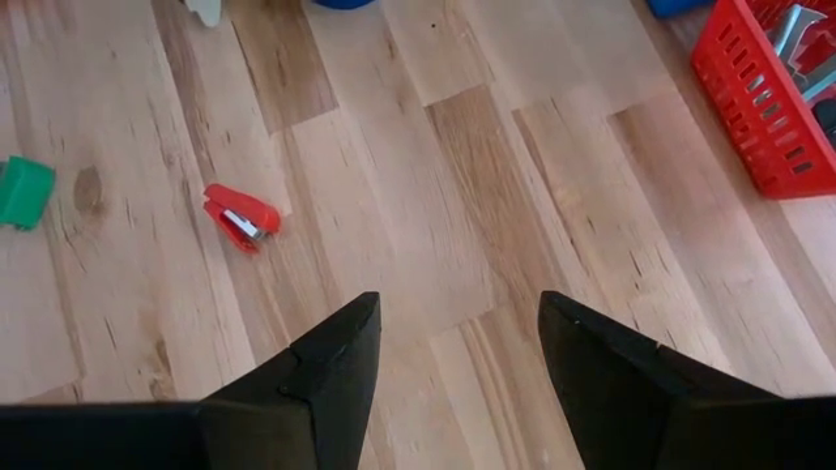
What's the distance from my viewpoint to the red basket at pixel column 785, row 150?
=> Around 18.7 centimetres
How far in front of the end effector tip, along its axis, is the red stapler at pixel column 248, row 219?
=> Around 11.2 centimetres
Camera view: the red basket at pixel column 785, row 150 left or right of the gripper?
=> Right
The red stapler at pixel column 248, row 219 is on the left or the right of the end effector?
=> Left
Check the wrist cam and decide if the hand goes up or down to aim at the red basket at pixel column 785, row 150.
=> Up
